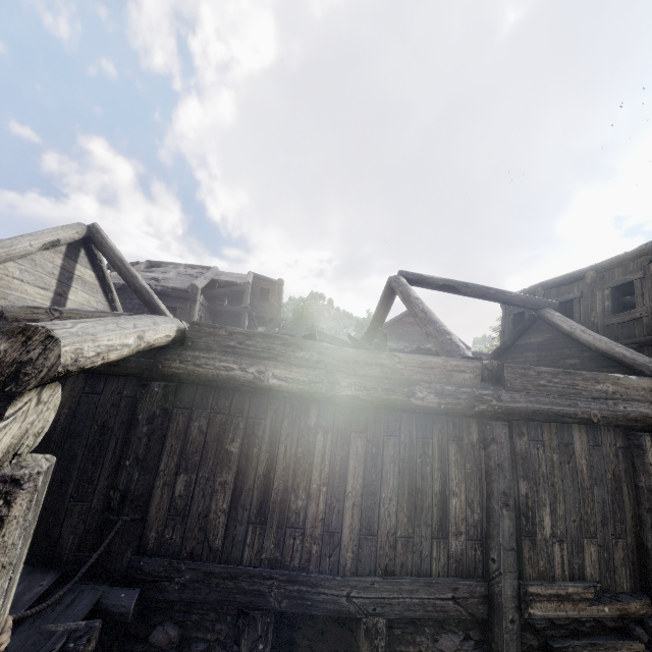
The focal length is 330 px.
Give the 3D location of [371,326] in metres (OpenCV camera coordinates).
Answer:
(1.62, 0.02, 11.63)

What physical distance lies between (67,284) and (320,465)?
892cm

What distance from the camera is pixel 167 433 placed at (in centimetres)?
415

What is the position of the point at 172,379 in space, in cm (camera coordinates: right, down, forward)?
(-200, 70, 425)

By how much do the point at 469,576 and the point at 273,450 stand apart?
304cm

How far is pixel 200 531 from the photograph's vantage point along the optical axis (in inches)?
156

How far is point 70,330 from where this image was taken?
7.49 feet

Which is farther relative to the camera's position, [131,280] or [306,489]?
[131,280]

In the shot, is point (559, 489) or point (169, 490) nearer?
point (169, 490)

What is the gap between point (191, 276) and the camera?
2020 cm

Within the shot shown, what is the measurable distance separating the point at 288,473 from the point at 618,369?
7985 mm

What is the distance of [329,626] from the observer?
6840 millimetres

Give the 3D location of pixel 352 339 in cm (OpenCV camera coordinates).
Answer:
(70, 36, 844)

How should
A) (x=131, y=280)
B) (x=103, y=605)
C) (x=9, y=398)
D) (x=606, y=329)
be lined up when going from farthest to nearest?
(x=606, y=329) > (x=131, y=280) > (x=103, y=605) > (x=9, y=398)

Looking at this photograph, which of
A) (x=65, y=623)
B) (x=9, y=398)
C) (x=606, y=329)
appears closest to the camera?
(x=9, y=398)

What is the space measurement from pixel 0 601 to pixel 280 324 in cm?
2237

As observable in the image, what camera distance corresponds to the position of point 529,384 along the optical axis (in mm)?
4977

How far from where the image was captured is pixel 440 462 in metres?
4.57

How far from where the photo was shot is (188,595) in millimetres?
3789

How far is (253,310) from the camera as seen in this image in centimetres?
2319

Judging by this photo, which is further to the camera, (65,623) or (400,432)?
(400,432)

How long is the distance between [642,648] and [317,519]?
4616 millimetres

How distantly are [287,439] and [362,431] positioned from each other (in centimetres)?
103
